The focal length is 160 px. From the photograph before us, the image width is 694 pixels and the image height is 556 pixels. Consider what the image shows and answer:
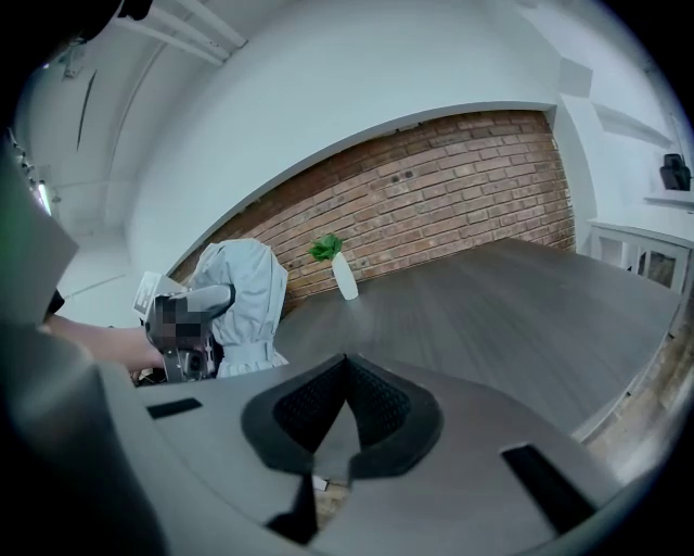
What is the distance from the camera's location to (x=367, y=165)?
740 mm

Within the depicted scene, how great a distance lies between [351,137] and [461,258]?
0.74 m

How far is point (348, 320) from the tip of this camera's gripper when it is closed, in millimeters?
443

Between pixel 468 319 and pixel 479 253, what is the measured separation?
1.637 feet

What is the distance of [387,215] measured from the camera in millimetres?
790

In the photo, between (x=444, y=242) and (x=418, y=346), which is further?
(x=444, y=242)

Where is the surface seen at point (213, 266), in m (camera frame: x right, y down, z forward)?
(-0.145, -0.008, 0.149)

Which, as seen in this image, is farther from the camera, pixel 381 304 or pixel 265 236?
pixel 265 236

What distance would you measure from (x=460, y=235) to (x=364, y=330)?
2.279 ft

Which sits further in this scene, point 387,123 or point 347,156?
point 347,156

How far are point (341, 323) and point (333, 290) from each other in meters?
0.41

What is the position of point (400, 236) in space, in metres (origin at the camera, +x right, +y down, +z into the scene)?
(0.275, -0.194, 0.803)

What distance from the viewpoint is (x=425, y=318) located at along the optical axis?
39.3 cm

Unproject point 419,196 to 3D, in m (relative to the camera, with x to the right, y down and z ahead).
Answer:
(0.356, -0.385, 0.726)

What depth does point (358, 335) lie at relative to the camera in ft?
1.44

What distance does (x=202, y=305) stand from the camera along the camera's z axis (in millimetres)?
134

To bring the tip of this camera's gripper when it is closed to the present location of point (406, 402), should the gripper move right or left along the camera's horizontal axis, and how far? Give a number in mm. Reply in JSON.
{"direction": "right", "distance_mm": 31}

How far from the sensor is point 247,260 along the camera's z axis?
0.17 meters

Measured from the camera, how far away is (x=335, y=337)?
0.47 metres

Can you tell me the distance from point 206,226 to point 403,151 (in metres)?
1.33

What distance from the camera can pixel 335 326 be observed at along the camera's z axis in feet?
1.75

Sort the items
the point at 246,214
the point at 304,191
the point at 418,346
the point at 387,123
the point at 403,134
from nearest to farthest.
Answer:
the point at 418,346, the point at 387,123, the point at 403,134, the point at 304,191, the point at 246,214

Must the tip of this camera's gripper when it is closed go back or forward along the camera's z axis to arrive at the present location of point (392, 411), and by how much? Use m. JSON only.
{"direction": "back", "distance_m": 0.045}

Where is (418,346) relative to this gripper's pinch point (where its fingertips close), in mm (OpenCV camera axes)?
(157, 100, 207)

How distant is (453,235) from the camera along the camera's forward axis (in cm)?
73.5

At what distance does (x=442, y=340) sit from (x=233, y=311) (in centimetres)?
36.5

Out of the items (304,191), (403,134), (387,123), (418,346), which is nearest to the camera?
(418,346)
